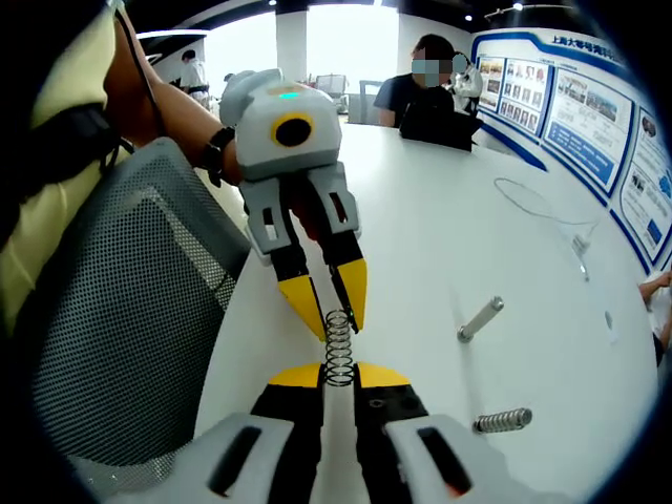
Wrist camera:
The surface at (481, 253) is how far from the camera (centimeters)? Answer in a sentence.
The surface at (481, 253) is at a depth of 24.1cm.
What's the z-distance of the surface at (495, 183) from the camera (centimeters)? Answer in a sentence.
In camera coordinates, the surface at (495, 183) has a depth of 39.5cm.
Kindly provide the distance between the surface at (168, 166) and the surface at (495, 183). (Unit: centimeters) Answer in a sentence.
Between the surface at (168, 166) and the surface at (495, 183), the distance is 58.0cm.
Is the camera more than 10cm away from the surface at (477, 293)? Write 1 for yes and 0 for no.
1
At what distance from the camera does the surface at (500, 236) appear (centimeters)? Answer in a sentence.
The estimated depth of the surface at (500, 236) from the camera is 26.6cm.
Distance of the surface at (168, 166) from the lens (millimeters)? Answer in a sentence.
The camera sees the surface at (168, 166) at a depth of 147mm.
